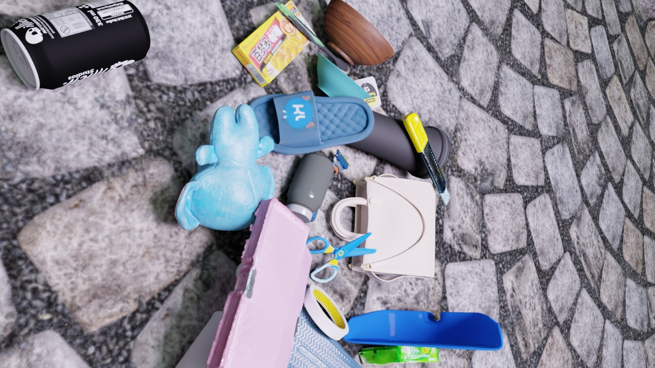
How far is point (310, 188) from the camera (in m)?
0.738
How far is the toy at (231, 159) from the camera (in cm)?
65.3
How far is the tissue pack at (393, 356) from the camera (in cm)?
82.5
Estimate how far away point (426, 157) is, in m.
0.847
